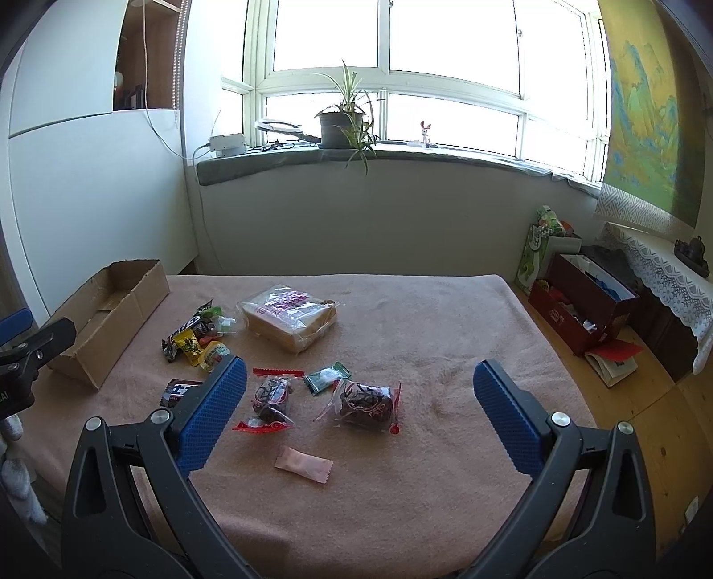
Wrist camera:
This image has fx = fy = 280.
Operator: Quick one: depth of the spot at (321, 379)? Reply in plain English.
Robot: It's 275mm away.
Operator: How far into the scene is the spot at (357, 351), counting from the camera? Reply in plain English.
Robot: 318mm or so.
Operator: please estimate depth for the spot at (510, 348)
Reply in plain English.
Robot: Approximately 309mm.
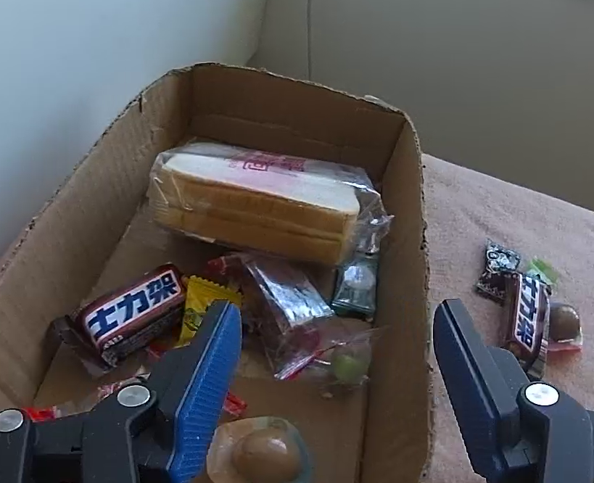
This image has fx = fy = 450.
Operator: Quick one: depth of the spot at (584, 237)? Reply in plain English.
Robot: It's 333mm away.
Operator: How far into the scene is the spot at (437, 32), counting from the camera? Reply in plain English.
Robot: 627mm or so.
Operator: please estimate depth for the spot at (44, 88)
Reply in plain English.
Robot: Approximately 234mm.
